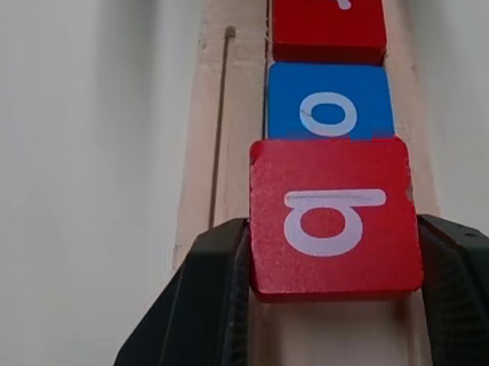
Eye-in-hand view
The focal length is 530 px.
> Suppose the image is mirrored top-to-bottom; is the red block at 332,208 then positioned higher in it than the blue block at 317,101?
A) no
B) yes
B
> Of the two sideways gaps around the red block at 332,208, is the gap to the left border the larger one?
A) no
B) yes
B
